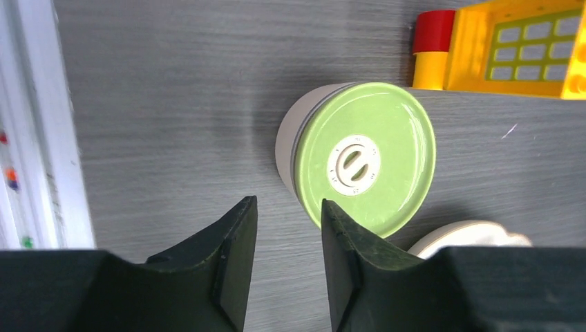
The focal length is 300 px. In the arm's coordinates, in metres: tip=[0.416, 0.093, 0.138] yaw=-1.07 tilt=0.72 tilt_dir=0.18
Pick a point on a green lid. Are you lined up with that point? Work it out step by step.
Green lid: at (366, 155)
Going straight down, the gripper lands at: (252, 162)
Gap right in the image ≈ 0.070 m
Gap up in the image ≈ 0.014 m
Image right, in the arm's axes = (cos(yaw), sin(yaw)) = (cos(-1.07), sin(-1.07)) = (0.480, -0.877)
Image up, in the arm's axes = (-sin(yaw), cos(yaw)) = (0.877, 0.480)
Move = gap right × image right + gap up × image up = 0.070 × (0.480, -0.877) + 0.014 × (0.877, 0.480) = (0.046, -0.055) m
New position = tip + move = (0.416, 0.093) + (0.046, -0.055) = (0.462, 0.038) m
Length of the move = √(0.046² + (-0.055)²) = 0.072 m
Lined up (within 0.02 m)? 0.072 ≥ 0.02, so no
